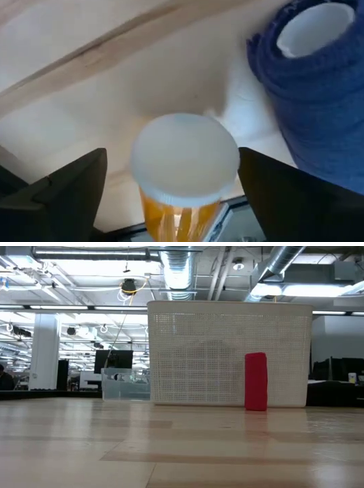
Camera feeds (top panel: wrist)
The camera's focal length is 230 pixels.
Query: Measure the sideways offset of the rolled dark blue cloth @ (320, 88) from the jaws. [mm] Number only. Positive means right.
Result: +49
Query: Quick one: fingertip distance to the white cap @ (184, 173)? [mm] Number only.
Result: 18
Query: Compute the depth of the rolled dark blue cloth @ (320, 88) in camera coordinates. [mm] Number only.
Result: 79
